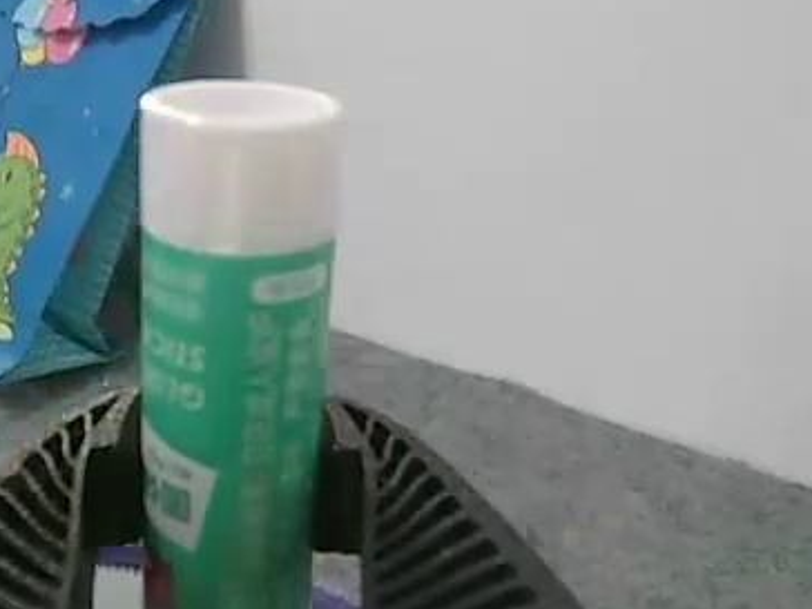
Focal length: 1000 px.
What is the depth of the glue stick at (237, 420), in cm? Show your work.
True span ≈ 2.0 cm
Opposite edges: (143, 420), (320, 420)
Span in pixels = 320 - 143 = 177 px
Distance = focal length · true span / span in pixels = 1000 · 2.0 / 177 = 11.3 cm
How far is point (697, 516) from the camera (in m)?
0.408
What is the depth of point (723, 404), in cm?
43.7
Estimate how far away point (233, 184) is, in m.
0.100
